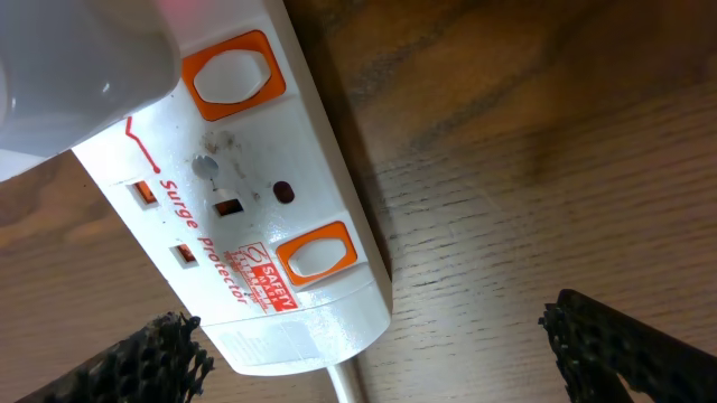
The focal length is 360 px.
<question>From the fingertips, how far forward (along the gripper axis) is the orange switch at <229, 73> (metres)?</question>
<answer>roughly 0.018 m</answer>
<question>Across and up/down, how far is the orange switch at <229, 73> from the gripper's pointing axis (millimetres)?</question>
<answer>left 30 mm, up 63 mm</answer>
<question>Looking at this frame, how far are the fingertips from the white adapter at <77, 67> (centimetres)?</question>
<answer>roughly 8.0 cm</answer>
